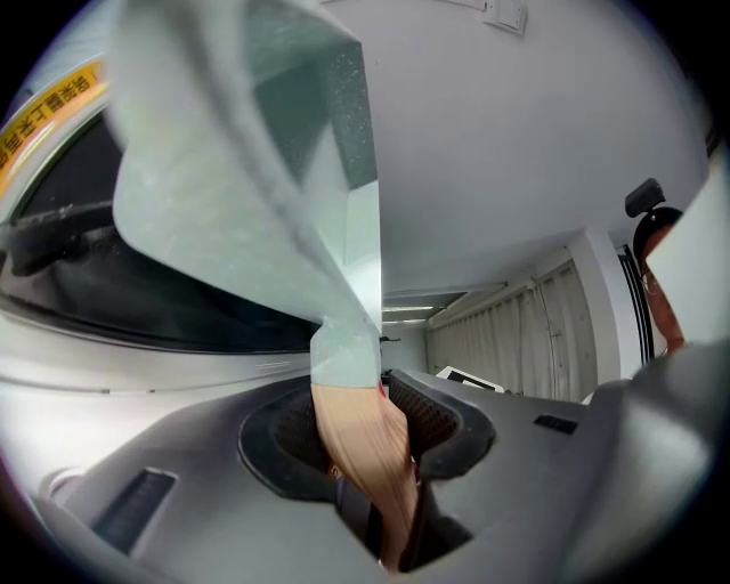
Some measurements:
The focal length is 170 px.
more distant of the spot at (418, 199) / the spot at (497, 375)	The spot at (497, 375).
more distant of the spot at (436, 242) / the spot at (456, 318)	The spot at (456, 318).
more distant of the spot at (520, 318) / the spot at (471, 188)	The spot at (520, 318).
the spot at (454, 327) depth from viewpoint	3.66 m.
